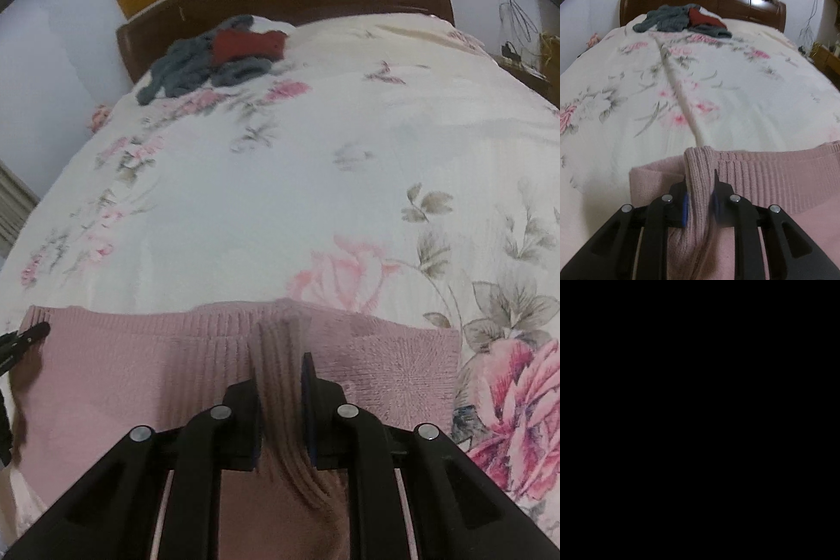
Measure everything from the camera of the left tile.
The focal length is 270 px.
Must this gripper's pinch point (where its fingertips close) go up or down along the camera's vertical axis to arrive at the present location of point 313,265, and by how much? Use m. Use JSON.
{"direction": "up", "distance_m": 0.053}

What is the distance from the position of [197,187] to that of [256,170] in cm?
9.4

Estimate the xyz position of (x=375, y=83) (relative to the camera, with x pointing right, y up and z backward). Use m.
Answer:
(0.170, 0.360, -0.359)

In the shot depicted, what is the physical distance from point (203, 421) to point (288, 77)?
653mm

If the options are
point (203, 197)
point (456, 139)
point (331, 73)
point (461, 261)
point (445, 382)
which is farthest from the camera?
point (331, 73)

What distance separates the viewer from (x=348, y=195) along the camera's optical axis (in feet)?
0.71

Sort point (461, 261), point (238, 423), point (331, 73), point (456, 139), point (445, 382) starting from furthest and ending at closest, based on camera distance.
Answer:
point (331, 73) → point (456, 139) → point (461, 261) → point (445, 382) → point (238, 423)

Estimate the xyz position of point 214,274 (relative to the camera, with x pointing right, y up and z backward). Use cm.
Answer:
(-5.8, 0.5, -23.0)

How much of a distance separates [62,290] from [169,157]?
0.32 meters

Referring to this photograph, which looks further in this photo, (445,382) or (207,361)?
(207,361)

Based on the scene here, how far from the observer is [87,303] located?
0.29m

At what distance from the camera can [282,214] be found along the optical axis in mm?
239

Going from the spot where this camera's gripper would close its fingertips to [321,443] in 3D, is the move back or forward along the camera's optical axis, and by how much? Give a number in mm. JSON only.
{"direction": "back", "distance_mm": 59}

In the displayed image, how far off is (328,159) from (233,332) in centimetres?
19.8

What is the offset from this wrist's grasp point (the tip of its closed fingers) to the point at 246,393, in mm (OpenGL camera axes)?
(-16, 1, 37)

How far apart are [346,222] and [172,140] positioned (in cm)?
47.8

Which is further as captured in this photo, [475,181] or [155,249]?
[155,249]

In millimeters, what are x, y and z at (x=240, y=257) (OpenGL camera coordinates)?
(-34, 19, -229)

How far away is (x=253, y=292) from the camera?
0.20 metres

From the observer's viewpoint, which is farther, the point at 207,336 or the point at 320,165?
the point at 320,165

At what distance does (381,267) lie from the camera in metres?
0.17

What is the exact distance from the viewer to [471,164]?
18.8cm

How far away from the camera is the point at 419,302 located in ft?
0.49

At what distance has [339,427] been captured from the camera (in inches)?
2.83

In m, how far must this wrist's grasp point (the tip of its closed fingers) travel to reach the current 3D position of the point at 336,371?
0.03

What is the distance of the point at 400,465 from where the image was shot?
0.06m

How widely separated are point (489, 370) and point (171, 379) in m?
0.22
